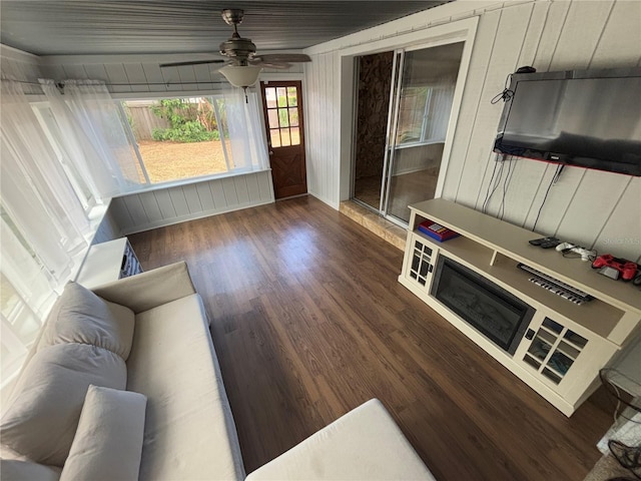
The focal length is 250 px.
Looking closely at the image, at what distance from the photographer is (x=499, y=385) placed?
67.5 inches

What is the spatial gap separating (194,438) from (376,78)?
5.41 metres

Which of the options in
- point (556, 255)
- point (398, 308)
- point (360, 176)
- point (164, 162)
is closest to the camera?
point (556, 255)

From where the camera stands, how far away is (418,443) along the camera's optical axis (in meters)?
1.45

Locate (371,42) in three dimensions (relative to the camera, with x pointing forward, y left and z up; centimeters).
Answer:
(279, -56, 217)

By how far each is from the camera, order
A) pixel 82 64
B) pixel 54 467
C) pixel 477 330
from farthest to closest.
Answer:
1. pixel 82 64
2. pixel 477 330
3. pixel 54 467

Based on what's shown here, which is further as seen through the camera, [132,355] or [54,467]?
[132,355]

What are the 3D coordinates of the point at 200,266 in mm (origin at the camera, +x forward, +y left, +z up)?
(3037, 1428, -305)

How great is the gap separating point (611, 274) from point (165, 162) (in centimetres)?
754

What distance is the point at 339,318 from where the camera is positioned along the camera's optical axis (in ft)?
7.44

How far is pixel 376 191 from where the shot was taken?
4566mm

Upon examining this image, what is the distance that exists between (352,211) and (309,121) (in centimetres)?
178

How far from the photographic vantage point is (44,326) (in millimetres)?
1367

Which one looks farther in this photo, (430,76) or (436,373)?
(430,76)

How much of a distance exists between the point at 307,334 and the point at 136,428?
1.24m

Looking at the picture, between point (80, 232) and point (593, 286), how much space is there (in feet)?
12.9

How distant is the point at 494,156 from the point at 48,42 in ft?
12.9

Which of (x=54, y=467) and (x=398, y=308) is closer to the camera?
(x=54, y=467)

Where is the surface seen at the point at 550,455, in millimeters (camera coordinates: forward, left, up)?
(1374, -1241, -1160)

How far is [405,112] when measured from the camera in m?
2.94

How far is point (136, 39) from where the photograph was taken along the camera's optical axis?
240 centimetres

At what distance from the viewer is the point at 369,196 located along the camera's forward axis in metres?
4.36

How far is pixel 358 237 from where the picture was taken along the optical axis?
3.49m
